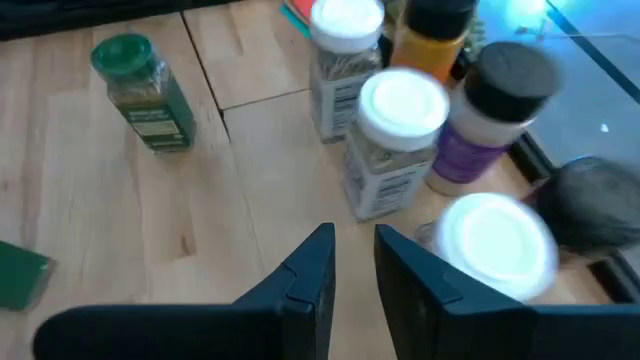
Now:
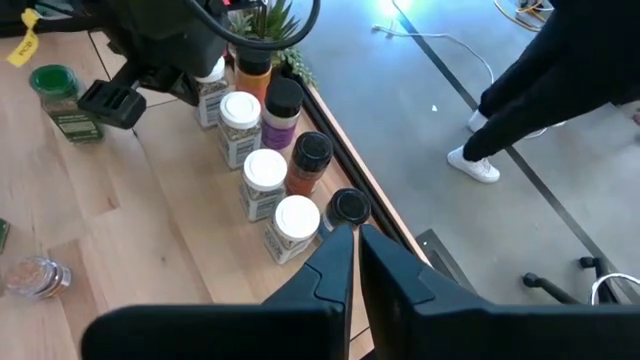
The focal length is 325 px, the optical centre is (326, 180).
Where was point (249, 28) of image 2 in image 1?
out of view
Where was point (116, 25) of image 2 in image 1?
out of view
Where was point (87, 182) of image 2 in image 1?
[160, 210]
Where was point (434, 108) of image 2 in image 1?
[605, 127]
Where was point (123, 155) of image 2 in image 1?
[212, 173]
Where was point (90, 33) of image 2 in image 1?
[199, 16]
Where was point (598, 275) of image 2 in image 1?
out of view
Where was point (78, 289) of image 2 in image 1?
out of view
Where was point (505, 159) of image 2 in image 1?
out of view
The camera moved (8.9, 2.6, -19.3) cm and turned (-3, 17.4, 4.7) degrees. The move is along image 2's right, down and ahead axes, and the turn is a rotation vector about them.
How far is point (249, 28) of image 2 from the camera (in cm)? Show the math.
In image 1: out of view, so can't triangulate
Depth by eye ≈ 51.9 cm
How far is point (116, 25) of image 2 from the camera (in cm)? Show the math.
In image 1: out of view, so can't triangulate
Depth by eye ≈ 27.0 cm
